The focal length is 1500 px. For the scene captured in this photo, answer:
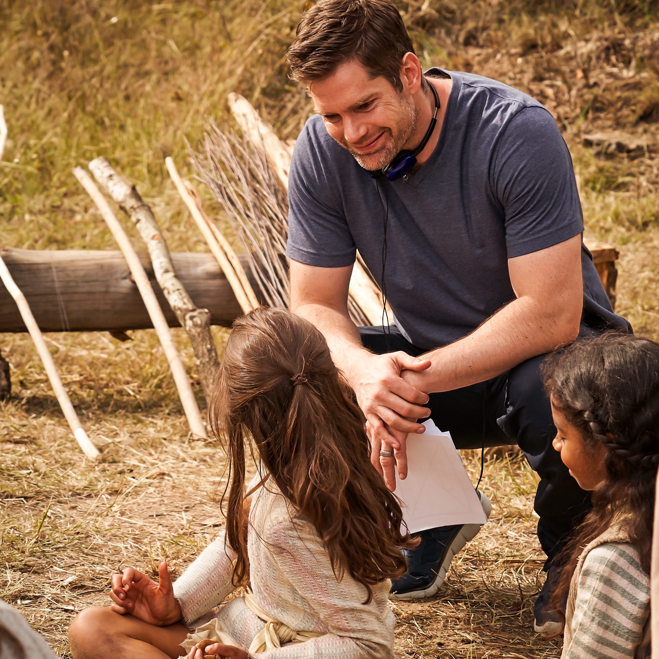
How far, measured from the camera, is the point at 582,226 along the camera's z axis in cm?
408

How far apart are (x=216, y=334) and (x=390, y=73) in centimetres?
478

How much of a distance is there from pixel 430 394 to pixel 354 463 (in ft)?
4.93

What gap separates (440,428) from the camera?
457 centimetres

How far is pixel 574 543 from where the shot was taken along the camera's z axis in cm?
309

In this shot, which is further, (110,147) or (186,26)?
(186,26)

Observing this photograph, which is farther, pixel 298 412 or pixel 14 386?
pixel 14 386

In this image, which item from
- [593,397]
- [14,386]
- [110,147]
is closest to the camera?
[593,397]

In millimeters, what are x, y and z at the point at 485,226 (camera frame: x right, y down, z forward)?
(445, -294, 4266)

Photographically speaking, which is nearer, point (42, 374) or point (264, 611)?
point (264, 611)

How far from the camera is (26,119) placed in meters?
12.4

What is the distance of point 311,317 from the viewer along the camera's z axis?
4461 mm

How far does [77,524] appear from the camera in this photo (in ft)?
17.1

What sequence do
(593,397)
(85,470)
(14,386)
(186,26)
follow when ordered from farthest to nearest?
(186,26) > (14,386) > (85,470) > (593,397)

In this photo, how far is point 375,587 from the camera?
306 cm

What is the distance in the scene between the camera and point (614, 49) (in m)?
12.8

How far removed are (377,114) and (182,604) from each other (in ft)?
4.81

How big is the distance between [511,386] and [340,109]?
0.88m

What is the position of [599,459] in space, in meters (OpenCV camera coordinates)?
(0.52, 0.25, 2.90)

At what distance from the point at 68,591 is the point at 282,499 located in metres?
1.70

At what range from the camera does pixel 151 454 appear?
21.4 ft

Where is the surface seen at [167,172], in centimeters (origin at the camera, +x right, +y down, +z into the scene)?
(-129, -125, 1193)

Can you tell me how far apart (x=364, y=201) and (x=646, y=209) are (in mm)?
6616
